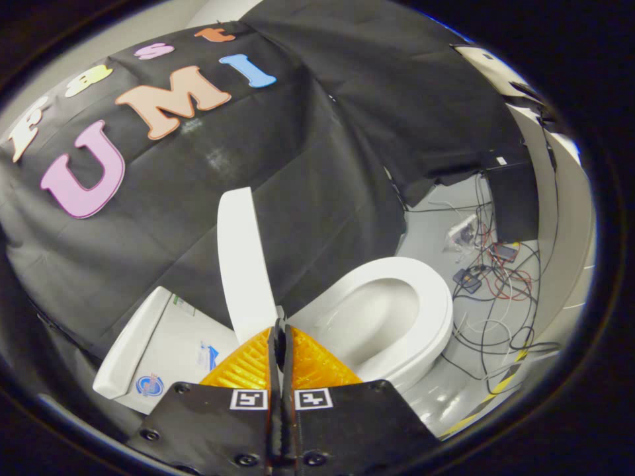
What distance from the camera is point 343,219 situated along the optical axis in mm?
883

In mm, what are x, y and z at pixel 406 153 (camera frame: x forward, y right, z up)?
(1109, 536, 561)

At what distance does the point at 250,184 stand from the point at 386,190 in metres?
0.703

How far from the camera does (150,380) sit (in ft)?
0.508

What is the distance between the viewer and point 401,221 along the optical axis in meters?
1.114

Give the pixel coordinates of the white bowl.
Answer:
(369, 320)

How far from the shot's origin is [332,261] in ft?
2.752

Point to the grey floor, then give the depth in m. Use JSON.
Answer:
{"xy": [432, 228], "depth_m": 1.075}

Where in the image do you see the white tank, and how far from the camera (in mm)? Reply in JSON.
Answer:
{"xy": [157, 347], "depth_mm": 224}

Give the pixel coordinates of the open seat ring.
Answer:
(430, 297)

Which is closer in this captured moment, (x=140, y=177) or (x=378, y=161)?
(x=140, y=177)

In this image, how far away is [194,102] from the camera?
0.494m

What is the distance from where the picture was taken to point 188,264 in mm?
539

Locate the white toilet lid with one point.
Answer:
(243, 261)

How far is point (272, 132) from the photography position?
0.713 metres

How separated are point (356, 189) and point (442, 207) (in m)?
0.624

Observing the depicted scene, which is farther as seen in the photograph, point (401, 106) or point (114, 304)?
point (401, 106)

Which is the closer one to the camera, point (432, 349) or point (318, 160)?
point (432, 349)

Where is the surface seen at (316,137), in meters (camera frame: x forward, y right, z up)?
(0.851, 0.010, 0.498)

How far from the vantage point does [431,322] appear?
27.7 centimetres

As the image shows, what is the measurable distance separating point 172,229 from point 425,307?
64.0 cm

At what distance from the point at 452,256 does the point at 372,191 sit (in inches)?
19.59
